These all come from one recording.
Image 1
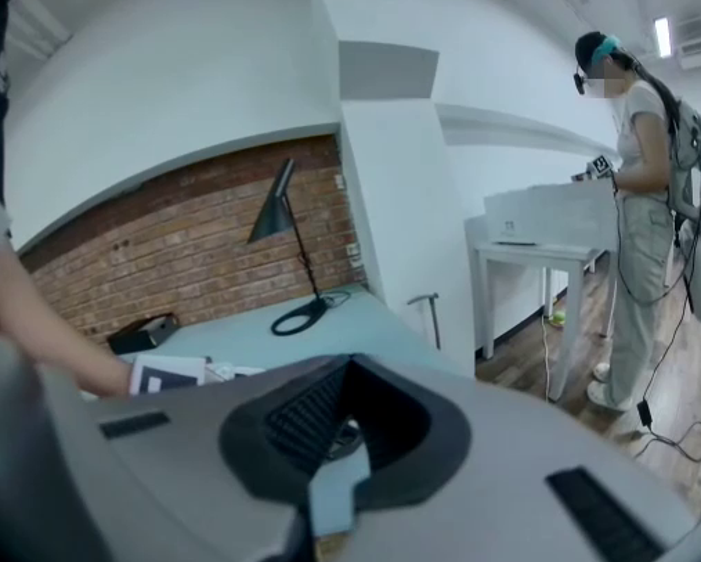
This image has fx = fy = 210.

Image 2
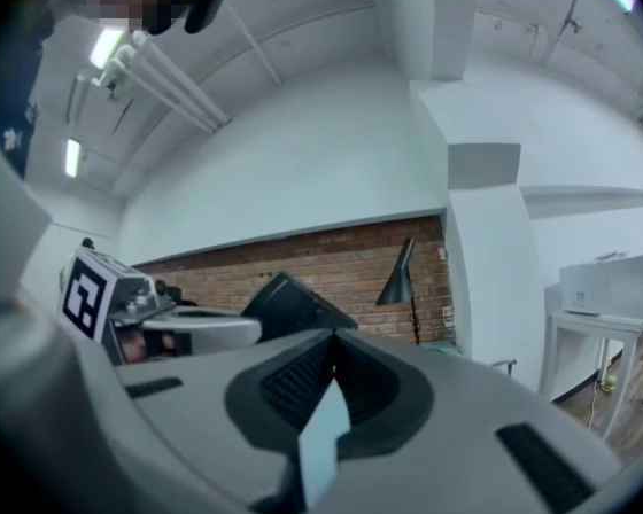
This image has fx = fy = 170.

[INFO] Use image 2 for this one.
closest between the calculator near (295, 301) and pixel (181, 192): the calculator near (295, 301)
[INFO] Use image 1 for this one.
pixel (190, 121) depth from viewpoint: 20.3 in
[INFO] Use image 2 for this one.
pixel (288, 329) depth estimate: 6.2 in
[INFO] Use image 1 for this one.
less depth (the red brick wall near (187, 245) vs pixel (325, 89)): pixel (325, 89)
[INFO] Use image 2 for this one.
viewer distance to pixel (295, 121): 41.2 in
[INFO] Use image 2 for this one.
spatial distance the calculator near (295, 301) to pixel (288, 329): 1.1 in
